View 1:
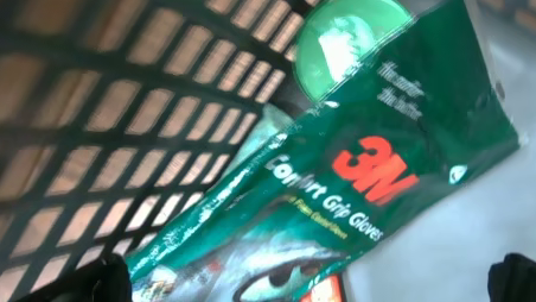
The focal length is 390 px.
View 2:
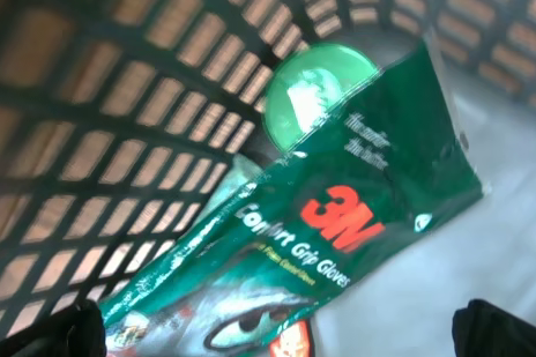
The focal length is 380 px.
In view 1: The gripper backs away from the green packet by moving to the left.
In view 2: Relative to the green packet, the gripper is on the left.
